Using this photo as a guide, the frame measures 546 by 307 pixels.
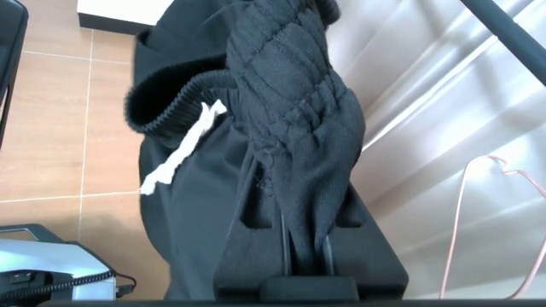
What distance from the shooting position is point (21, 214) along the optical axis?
1002mm

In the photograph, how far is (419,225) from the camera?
0.71 metres

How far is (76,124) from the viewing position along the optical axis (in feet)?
4.13

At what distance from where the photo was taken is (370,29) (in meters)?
0.81

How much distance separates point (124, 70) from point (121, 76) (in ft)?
0.16

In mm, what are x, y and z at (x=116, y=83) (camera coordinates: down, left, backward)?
(-382, 826, -1461)

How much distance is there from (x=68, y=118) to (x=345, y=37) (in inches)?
49.35

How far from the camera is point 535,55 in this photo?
33.4 centimetres

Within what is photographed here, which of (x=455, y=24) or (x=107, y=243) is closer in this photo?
(x=455, y=24)

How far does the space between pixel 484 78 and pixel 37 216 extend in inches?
57.03

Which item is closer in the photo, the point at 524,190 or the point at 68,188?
the point at 524,190

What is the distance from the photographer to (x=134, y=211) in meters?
1.18

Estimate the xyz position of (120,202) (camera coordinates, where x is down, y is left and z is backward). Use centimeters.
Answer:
(20.7, 64.9, -118.2)

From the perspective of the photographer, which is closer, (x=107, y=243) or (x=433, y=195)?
(x=433, y=195)

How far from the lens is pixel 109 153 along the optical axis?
1.26 m

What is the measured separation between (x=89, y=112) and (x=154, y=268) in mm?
801

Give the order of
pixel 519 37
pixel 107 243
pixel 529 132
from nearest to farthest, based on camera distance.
pixel 519 37
pixel 529 132
pixel 107 243

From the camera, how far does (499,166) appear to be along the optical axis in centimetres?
52.5

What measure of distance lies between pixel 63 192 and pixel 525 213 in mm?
1447

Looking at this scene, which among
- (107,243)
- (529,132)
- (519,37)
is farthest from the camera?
(107,243)

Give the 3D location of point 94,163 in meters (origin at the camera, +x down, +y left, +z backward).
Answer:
(0.039, 0.784, -1.211)

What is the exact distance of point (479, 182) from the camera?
56.2 centimetres

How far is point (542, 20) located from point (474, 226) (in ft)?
1.36
